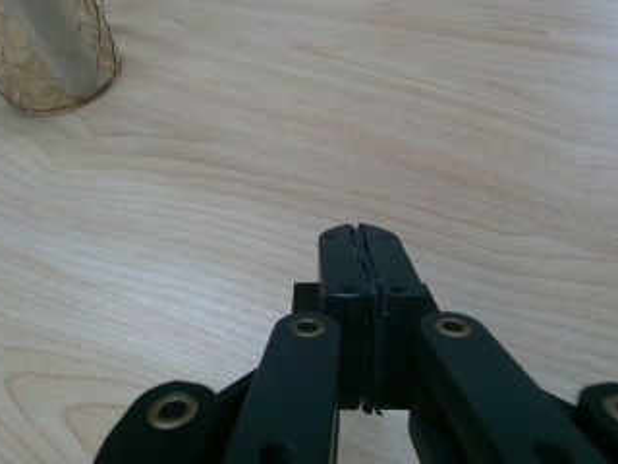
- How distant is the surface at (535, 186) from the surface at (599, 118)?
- 2.4 in
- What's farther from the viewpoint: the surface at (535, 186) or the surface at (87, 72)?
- the surface at (87, 72)
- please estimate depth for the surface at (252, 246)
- 7.1 in
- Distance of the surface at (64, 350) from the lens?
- 6.3 in
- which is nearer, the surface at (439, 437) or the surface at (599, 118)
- the surface at (439, 437)
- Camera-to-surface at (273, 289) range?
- 6.6 in
